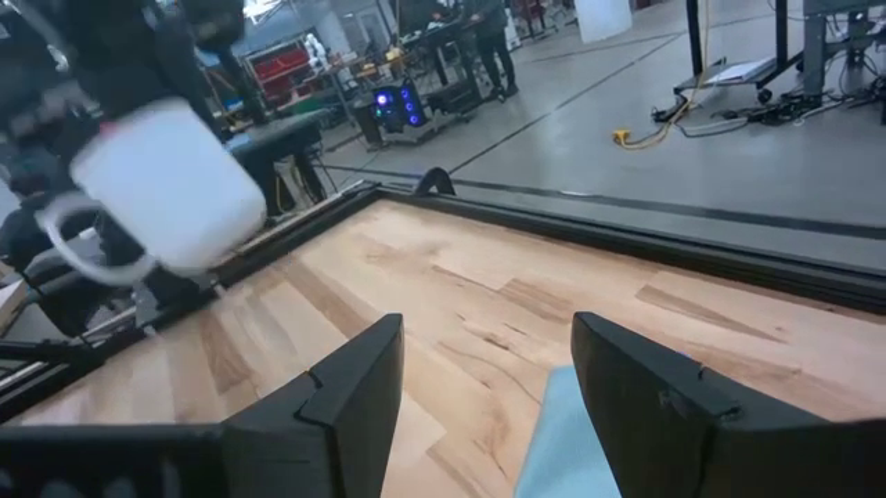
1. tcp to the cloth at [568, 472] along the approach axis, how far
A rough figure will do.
Still 9cm.
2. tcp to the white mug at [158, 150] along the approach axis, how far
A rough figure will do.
Still 19cm.
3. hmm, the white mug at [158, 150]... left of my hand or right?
I'm going with left.
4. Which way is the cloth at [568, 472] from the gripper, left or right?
Right, as far as I can tell.
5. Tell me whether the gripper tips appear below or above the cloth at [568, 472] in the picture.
In the picture, the gripper tips are above the cloth at [568, 472].
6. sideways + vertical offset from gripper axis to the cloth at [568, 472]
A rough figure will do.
It's 6cm to the right and 14cm down in the gripper's frame.
